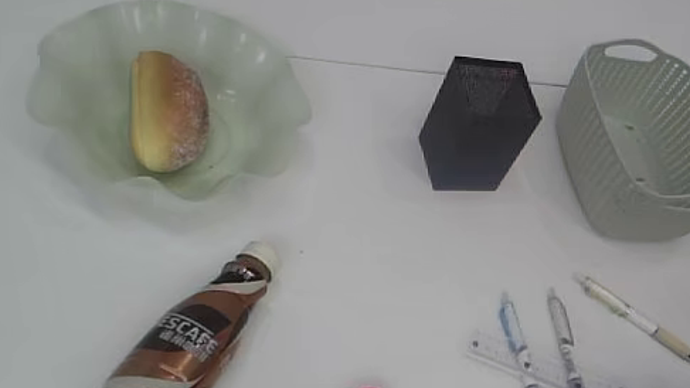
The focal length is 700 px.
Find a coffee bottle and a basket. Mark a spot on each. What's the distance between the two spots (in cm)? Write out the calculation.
Coffee bottle: at (174, 364), depth ≈ 46.5 cm
Basket: at (653, 166), depth ≈ 81.6 cm
Offset in the image plane ≈ 46.9 cm
Depth offset = 81.6 − 46.5 = 35.1 cm
Distance = √(offset in the image plane² + depth offset²) = √(46.9² + 35.1²) = 58.6 cm
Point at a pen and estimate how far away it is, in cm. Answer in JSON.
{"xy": [600, 293], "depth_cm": 68.3}
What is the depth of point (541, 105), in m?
0.809
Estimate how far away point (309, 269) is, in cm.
60.1
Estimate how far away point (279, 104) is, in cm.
63.4
